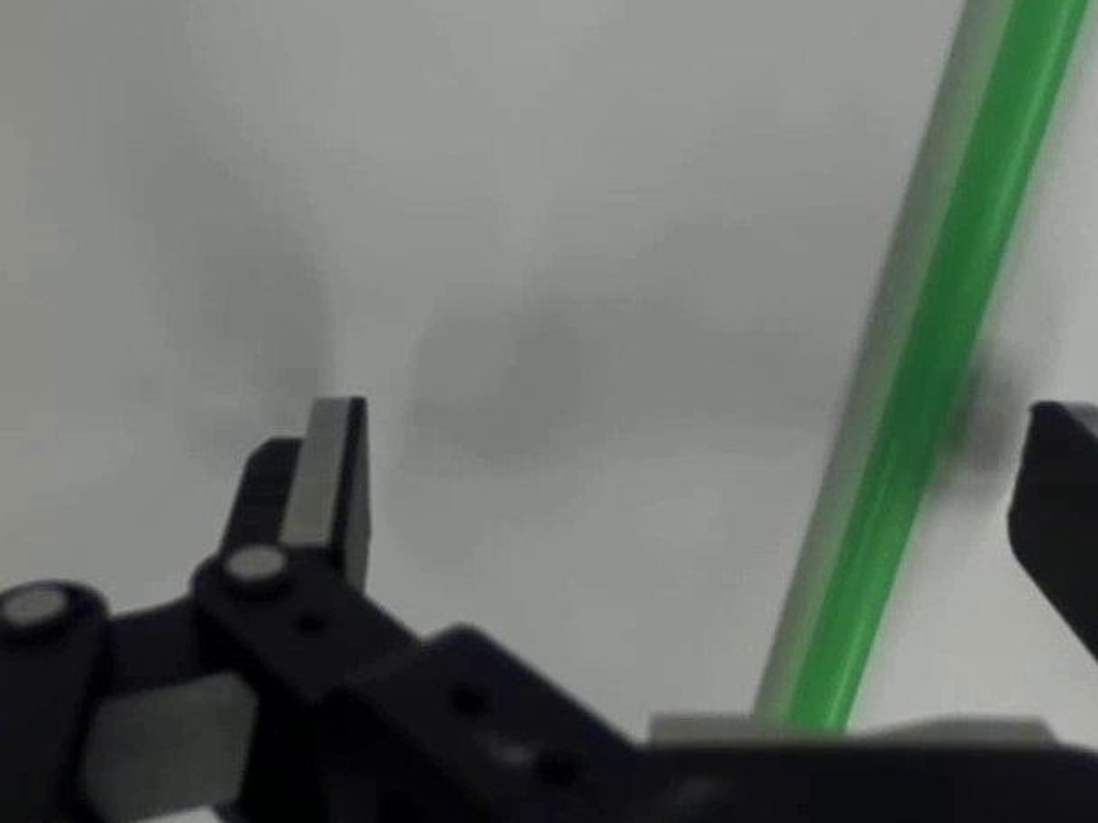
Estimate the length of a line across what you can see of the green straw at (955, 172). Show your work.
Physical size ≈ 1.4 cm
Opposite edges: (917, 160), (1025, 195)
Apparent size = sqrt((1025 - 917)^2 + (195 - 160)^2) = 114 px
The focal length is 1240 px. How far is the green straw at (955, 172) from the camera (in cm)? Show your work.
Distance = focal length * physical size / apparent size = 1240 * 1.4 / 114 = 15.2 cm
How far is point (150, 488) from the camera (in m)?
0.17
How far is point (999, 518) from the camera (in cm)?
16.8
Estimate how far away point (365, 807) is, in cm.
9.4
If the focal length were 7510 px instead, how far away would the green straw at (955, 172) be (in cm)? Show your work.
Distance = focal length * physical size / apparent size = 7510 * 1.4 / 114 = 92.2 cm
